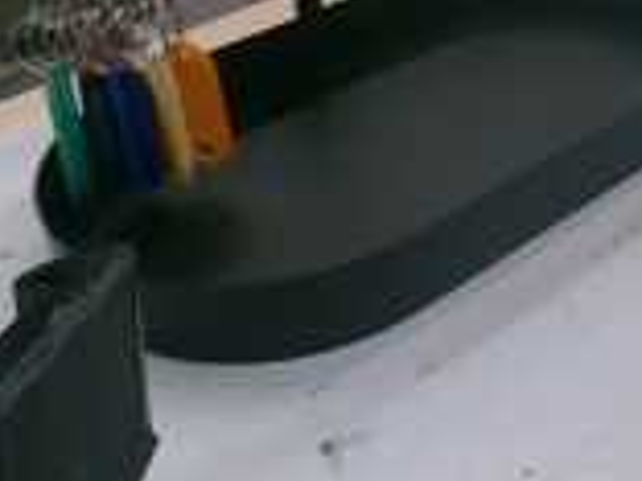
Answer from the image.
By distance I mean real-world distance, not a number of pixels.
Measure how far pixel (335, 215) and pixel (434, 335) are from each other. -> about 7.3cm
Verify: pixel (434, 335) has smaller depth from the camera than pixel (487, 14). (Y/N) -> Y
Depth reading at pixel (335, 215)? -> about 32.2cm
Depth estimate for pixel (631, 232), please. -> about 29.6cm
Give me the depth of pixel (310, 47). -> about 38.8cm
